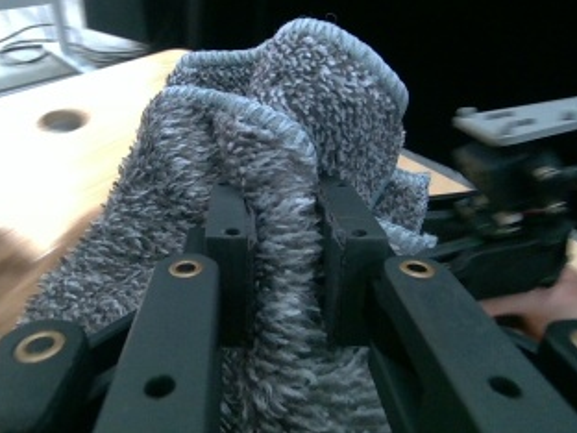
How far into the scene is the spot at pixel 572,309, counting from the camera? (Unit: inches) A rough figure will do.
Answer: Roughly 9 inches.
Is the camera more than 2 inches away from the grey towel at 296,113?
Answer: Yes
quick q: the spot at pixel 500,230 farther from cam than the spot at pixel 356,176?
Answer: Yes
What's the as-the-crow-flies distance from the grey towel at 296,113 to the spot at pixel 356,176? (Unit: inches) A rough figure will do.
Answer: Somewhere around 1 inch.
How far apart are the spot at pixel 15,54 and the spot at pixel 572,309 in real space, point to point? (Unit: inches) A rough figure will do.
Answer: They're about 91 inches apart.
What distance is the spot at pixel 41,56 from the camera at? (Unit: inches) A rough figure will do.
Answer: Roughly 72 inches.
